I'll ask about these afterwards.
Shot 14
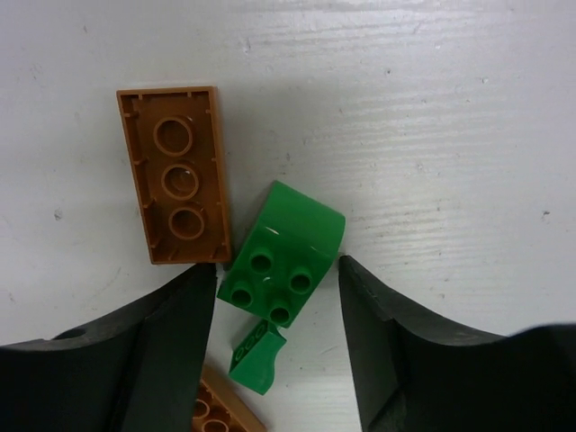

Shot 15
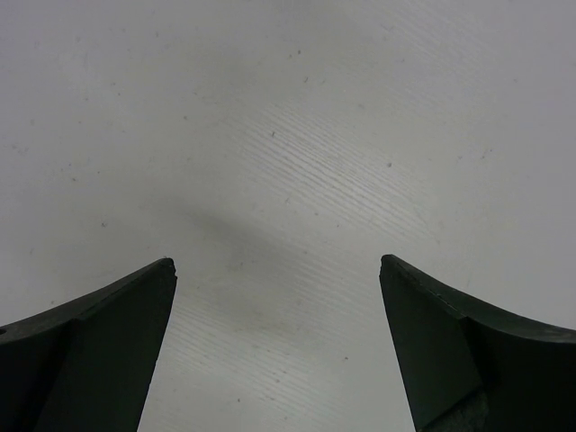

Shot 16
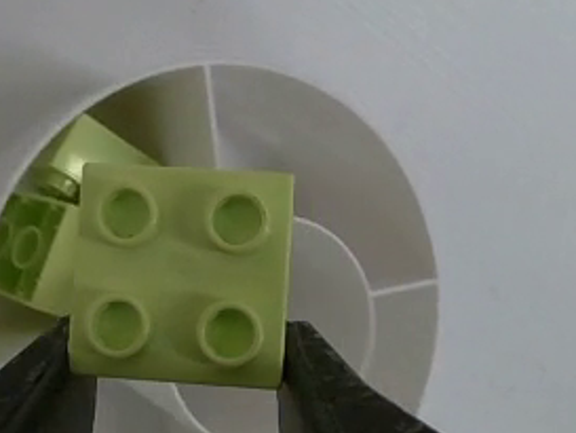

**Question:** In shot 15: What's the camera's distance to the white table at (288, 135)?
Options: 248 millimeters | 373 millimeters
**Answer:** 248 millimeters

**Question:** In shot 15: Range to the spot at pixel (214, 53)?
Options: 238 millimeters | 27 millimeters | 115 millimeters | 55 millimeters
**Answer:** 238 millimeters

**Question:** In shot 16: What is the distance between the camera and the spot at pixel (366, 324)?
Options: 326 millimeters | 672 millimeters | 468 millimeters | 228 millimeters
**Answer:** 228 millimeters

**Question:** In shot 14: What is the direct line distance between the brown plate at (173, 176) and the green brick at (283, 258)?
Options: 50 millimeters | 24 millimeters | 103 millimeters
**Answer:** 50 millimeters

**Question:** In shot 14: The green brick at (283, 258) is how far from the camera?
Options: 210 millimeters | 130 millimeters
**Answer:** 130 millimeters

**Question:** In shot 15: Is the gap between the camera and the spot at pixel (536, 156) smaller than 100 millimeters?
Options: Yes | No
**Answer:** No

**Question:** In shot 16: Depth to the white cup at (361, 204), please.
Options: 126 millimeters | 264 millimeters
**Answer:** 264 millimeters

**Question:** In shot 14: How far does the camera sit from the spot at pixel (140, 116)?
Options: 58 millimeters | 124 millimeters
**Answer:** 124 millimeters

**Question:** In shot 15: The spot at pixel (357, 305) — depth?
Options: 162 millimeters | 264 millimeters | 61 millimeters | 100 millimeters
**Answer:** 264 millimeters

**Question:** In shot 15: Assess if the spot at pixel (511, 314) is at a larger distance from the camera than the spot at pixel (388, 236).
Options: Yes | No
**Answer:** No

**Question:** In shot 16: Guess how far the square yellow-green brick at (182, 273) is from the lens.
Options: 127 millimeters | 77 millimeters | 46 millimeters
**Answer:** 127 millimeters

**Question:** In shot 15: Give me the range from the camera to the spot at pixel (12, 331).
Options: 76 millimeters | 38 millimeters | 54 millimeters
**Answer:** 76 millimeters

